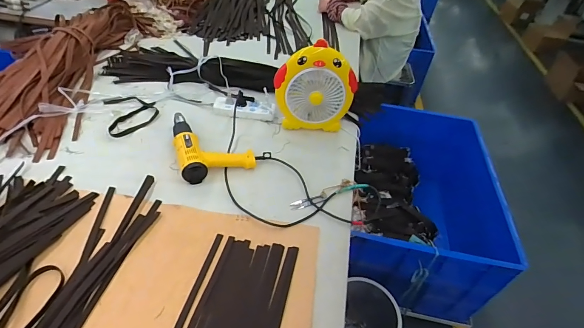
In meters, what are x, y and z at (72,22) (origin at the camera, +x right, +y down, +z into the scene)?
(-0.860, -0.556, 1.322)

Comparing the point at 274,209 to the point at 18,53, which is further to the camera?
the point at 18,53

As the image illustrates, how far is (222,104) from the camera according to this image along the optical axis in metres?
1.13

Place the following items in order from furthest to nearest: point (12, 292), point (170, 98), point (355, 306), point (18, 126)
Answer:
point (355, 306) > point (170, 98) > point (18, 126) > point (12, 292)

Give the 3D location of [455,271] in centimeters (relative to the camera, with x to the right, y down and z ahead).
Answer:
(56.2, 37.1, 116.3)

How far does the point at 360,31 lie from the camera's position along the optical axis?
1.65 metres

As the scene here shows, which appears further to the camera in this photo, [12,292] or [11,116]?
[11,116]

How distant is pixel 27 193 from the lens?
80.3 cm

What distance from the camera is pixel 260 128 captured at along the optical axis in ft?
3.60

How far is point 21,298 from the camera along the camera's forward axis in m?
0.65

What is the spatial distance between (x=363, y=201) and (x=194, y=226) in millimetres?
874

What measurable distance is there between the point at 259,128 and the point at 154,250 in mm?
501

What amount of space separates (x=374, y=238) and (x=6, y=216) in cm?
100.2

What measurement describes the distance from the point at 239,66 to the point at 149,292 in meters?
0.80

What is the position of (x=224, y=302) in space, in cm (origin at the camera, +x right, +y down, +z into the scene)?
(-13.5, 27.6, 67.4)

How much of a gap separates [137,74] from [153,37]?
344mm

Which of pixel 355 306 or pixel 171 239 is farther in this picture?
pixel 355 306

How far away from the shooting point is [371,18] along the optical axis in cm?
164.3

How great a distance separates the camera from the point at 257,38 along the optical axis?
1574mm

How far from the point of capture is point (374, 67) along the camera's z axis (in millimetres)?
1866

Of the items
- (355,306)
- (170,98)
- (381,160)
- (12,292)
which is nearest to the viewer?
(12,292)

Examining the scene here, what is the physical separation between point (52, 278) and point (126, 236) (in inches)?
6.07

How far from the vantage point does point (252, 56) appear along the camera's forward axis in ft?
4.74
